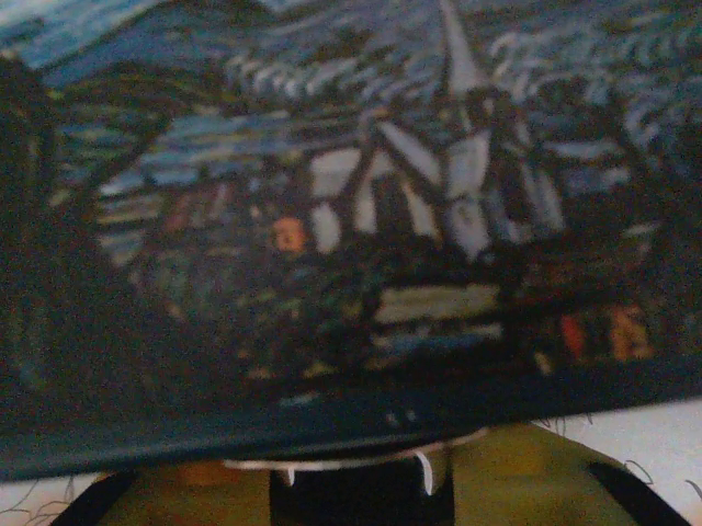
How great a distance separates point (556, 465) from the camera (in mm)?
63

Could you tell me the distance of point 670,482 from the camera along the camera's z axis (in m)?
0.089

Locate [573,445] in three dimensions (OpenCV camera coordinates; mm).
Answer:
(35, 29, 68)

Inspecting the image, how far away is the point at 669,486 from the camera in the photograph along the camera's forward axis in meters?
0.089

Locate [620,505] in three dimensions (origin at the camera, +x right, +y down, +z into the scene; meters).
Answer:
(0.033, 0.031, 0.053)

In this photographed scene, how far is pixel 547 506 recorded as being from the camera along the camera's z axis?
58 millimetres

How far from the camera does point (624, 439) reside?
92mm

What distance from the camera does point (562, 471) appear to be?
0.200 ft

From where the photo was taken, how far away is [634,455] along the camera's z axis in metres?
0.091

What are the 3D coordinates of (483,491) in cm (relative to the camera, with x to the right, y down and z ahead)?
(1.7, 3.1, 5.7)

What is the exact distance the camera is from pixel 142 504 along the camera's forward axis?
0.057m

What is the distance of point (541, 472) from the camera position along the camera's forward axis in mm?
62
